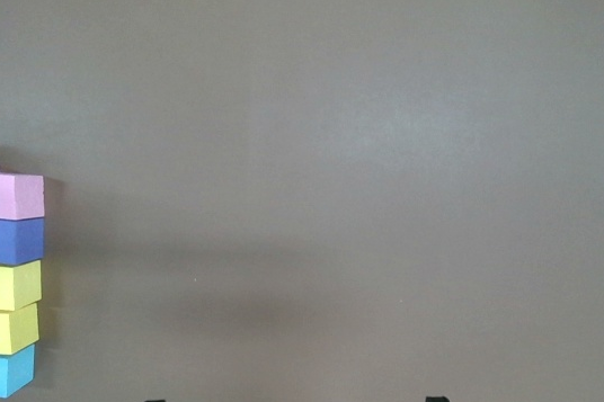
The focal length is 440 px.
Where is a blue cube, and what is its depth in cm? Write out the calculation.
Pixel: (9, 242)
Opposite edges: (7, 264), (8, 220)
Span in pixels = √((8 − 7)² + (264 − 220)²) = 44 px
Actual span ≈ 6.1 cm
Distance = focal length × actual span ÷ span in pixels = 440 × 6.1 ÷ 44 = 61.0 cm
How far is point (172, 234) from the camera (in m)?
0.646
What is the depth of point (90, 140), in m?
0.625
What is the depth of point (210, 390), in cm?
68.7
